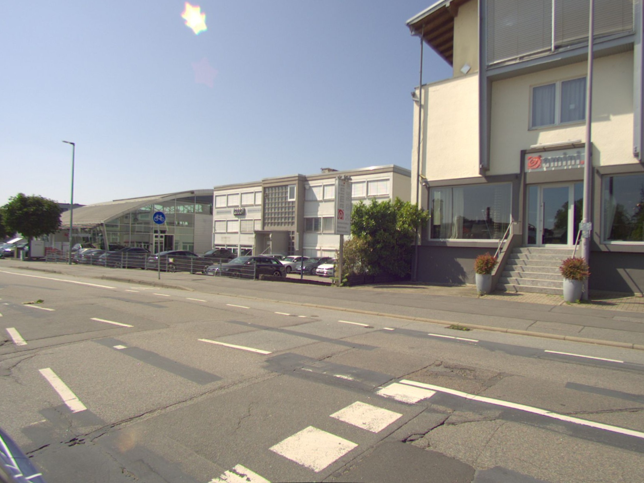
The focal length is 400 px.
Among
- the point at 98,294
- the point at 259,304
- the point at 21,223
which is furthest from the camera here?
the point at 21,223

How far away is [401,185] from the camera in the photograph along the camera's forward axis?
114ft

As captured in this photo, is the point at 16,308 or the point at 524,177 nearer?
the point at 16,308

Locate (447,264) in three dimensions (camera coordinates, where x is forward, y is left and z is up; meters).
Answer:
(16.98, -5.31, -0.95)

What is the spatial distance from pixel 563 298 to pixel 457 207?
658 centimetres

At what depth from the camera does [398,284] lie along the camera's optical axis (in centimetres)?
1745

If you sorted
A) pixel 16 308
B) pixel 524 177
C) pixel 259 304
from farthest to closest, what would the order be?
pixel 524 177 → pixel 259 304 → pixel 16 308

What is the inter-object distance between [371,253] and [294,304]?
5.47 metres

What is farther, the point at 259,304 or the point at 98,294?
the point at 98,294

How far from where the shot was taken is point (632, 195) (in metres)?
18.7

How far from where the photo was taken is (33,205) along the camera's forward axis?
4058cm

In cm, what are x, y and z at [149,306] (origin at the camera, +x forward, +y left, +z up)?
(1038, 447, -163)

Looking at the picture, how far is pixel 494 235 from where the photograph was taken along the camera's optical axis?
18.2 metres

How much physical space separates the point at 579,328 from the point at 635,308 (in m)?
3.19

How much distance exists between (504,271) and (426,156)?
649 cm

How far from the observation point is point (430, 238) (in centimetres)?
1749

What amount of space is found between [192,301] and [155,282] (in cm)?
702

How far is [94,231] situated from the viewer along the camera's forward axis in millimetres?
49502

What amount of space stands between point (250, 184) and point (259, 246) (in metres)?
8.53

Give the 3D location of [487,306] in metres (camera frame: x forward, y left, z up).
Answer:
(10.52, -4.33, -1.65)

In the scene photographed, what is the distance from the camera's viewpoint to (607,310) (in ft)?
32.0

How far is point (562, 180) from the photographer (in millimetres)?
14185

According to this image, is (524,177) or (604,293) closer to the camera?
(604,293)
